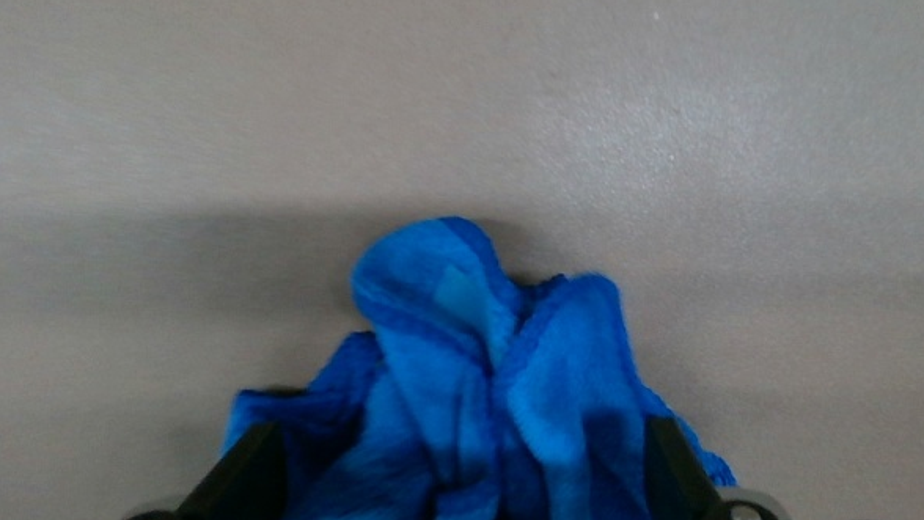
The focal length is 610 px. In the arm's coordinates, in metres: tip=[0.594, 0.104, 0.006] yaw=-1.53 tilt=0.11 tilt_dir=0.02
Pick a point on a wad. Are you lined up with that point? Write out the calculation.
Wad: at (472, 365)
Going straight down, the gripper lands at: (465, 431)
Gap right in the image ≈ 0.004 m
Gap up in the image ≈ 0.024 m
Image right, in the arm's axes = (cos(yaw), sin(yaw)) = (cos(-1.53), sin(-1.53)) = (0.041, -0.999)
Image up, in the arm's axes = (-sin(yaw), cos(yaw)) = (0.999, 0.041)
Move = gap right × image right + gap up × image up = 0.004 × (0.041, -0.999) + 0.024 × (0.999, 0.041) = (0.024, -0.003) m
New position = tip + move = (0.594, 0.104) + (0.024, -0.003) = (0.618, 0.101) m
Distance to move = √(0.024² + (-0.003)²) = 0.024 m
Lined up (within 0.02 m)? 0.024 ≥ 0.02, so no
